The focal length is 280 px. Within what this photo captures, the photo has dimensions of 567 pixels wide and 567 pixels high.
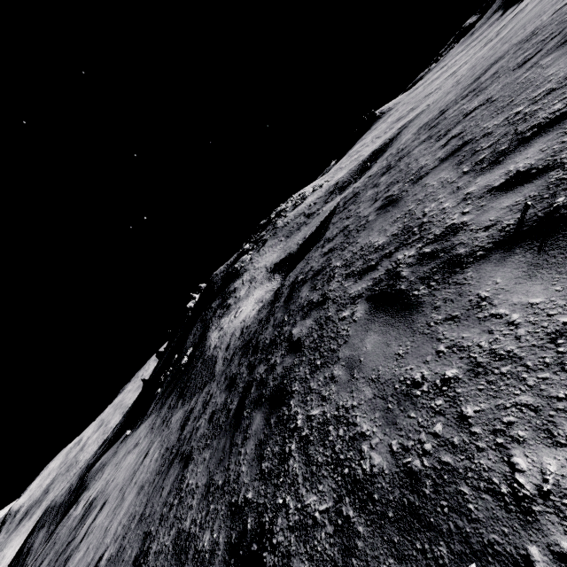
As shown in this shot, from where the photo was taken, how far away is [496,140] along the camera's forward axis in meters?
4.43

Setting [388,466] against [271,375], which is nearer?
[388,466]

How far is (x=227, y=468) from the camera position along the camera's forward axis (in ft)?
15.2

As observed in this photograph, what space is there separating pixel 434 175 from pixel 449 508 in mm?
5707

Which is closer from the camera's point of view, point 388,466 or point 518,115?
point 388,466

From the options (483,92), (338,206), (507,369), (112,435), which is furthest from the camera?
(112,435)

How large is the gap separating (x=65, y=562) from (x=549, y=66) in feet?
65.3

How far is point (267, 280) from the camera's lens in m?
22.9

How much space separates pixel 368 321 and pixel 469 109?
6834mm

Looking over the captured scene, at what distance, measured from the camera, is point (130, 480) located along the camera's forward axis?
38.7 ft

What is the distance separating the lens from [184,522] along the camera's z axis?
4684mm

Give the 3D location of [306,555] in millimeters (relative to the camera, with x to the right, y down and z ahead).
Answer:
(174, 2091, 2184)

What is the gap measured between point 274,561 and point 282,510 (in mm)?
377

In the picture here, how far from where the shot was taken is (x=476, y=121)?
5914 mm

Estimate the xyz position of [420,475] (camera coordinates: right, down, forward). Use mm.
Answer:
(873, 1224, 1809)

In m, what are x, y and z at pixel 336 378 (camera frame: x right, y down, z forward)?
(0.64, 1.16, 3.45)

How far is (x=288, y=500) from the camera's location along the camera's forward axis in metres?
2.78

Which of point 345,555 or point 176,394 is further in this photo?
point 176,394

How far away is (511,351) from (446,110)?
37.4ft

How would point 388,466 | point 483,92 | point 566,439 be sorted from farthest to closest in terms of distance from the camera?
1. point 483,92
2. point 388,466
3. point 566,439

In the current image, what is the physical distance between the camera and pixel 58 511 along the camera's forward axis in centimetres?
5212

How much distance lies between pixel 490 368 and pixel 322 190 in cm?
3555

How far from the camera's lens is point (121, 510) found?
9477 millimetres
